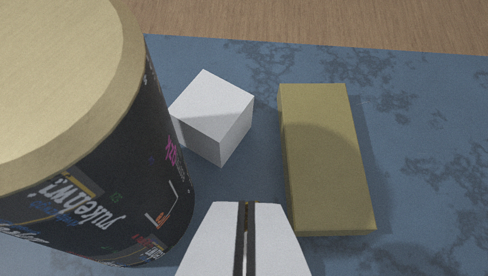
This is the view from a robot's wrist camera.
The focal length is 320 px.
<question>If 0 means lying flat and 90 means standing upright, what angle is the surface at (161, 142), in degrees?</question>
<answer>~90 degrees</answer>
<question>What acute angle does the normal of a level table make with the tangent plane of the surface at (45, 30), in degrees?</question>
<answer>~90 degrees</answer>
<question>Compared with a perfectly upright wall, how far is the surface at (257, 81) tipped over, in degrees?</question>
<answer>~90 degrees</answer>
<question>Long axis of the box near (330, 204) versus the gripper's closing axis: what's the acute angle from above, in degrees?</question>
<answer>~86 degrees</answer>
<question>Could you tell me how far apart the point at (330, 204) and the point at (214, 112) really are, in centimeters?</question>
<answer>~7.7 centimeters</answer>
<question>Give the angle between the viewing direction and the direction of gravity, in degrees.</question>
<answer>~28 degrees</answer>
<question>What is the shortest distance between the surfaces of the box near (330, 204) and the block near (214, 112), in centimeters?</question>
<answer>~1.8 centimeters</answer>
